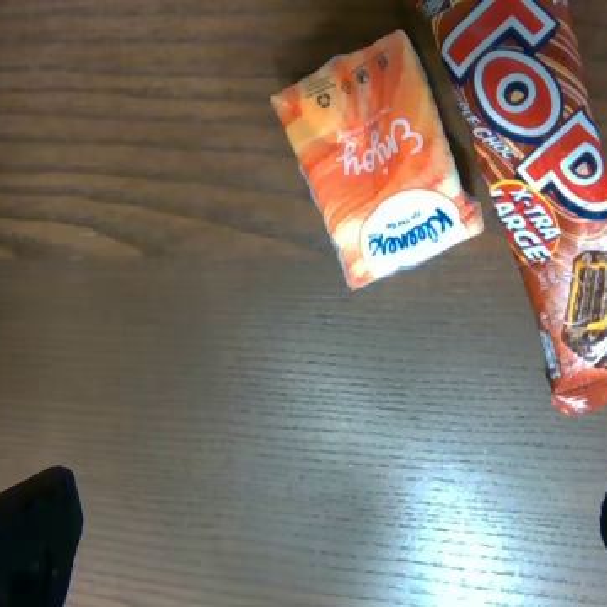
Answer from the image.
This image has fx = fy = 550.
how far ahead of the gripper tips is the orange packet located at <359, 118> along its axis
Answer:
121mm.
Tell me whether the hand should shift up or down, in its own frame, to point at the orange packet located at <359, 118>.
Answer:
Up.
